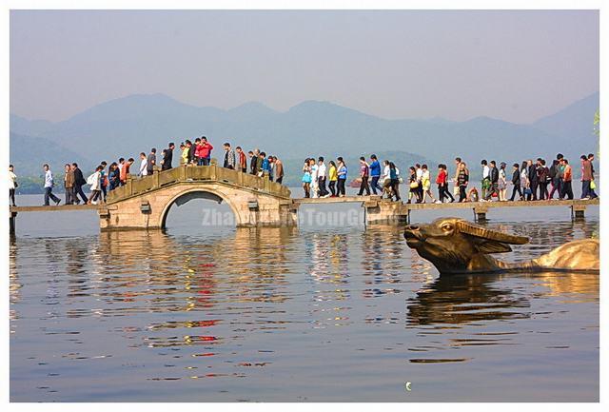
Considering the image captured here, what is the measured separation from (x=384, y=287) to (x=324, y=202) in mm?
27793

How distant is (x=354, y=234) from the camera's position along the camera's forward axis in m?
43.9

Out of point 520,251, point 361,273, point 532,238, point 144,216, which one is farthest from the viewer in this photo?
point 144,216

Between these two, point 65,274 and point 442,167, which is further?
point 442,167

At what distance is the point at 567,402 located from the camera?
1217cm

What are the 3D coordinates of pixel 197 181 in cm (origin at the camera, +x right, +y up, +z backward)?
(-418, 97, -4881)

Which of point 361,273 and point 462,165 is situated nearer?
point 361,273

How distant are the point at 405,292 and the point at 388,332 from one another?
4935 millimetres

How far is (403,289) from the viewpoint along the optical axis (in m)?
22.4

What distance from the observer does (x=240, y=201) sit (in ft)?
161

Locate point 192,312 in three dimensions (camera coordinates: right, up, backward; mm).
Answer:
(-1784, -1700, -19922)

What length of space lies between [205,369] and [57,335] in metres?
3.97

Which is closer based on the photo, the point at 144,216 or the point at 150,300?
the point at 150,300

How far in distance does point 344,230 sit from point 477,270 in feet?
83.9

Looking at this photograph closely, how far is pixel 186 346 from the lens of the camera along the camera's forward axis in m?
16.2

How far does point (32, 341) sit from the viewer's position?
1725 cm

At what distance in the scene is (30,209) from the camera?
51938 mm

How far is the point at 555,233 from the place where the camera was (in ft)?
134

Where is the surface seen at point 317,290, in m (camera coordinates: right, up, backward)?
(0.24, -1.57, -23.08)

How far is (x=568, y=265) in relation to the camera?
73.0ft

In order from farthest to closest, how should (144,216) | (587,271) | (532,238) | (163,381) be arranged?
(144,216) > (532,238) > (587,271) > (163,381)

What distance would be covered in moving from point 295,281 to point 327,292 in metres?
2.51

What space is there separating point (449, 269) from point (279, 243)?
16859mm
